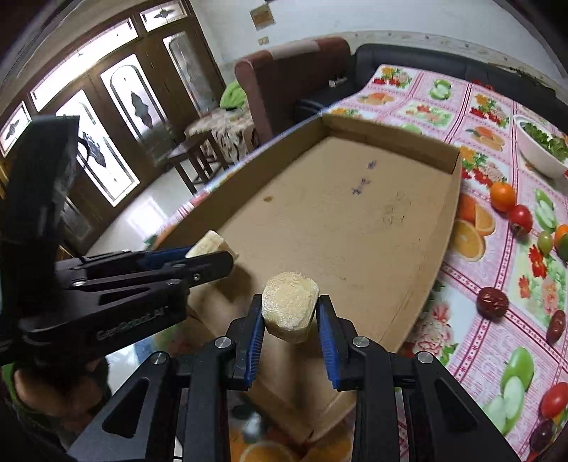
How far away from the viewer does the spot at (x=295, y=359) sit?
I'd say 13.4 centimeters.
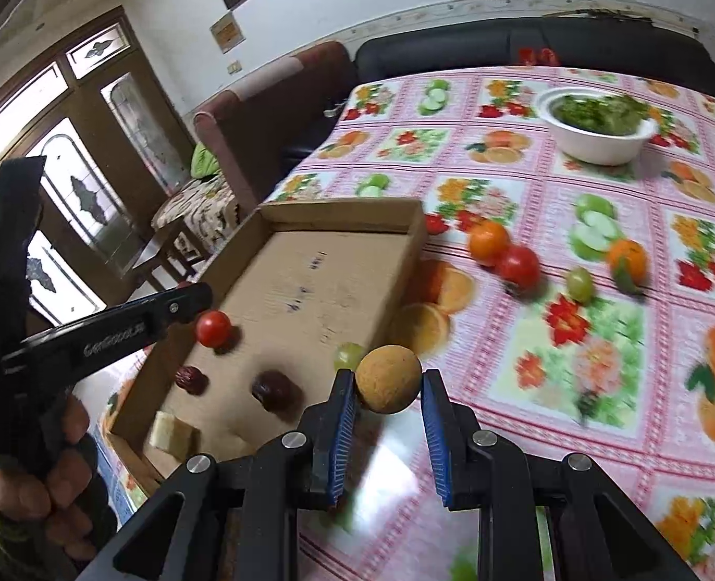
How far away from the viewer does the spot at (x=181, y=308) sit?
I'd say 18.2 centimeters.
